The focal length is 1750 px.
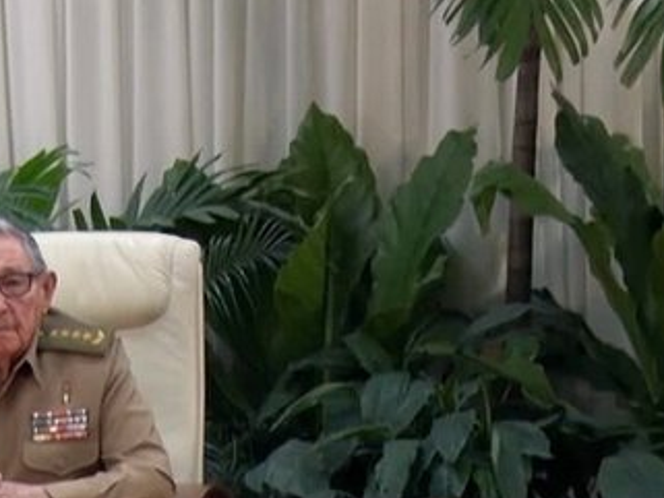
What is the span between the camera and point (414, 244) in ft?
13.7

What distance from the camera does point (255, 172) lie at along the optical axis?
4578 millimetres

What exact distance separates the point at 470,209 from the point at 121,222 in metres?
0.91

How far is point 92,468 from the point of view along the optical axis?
9.39 ft

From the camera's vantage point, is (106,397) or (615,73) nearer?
(106,397)

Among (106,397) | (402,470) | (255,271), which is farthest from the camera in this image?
(255,271)

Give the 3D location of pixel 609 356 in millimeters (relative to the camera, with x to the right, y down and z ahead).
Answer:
(668, 260, 4191)

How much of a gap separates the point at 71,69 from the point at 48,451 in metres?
2.15

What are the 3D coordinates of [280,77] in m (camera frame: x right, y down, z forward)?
(-0.14, -0.46, 4.78)

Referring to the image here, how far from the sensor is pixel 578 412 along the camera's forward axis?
4146 mm

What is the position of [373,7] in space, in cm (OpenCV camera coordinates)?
(11, -65, 471)

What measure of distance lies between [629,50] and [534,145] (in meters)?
0.42

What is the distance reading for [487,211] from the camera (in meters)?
4.18

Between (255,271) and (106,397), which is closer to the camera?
(106,397)

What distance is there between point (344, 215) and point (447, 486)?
84 centimetres

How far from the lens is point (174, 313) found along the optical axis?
3.37m

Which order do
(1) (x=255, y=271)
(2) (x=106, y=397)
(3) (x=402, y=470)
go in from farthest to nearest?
(1) (x=255, y=271)
(3) (x=402, y=470)
(2) (x=106, y=397)

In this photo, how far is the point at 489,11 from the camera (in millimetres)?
3768

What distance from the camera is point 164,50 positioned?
4.80 meters

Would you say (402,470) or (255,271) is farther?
(255,271)

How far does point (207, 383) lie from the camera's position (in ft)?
14.5

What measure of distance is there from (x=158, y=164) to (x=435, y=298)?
34.4 inches

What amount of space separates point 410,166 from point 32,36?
1.08 metres
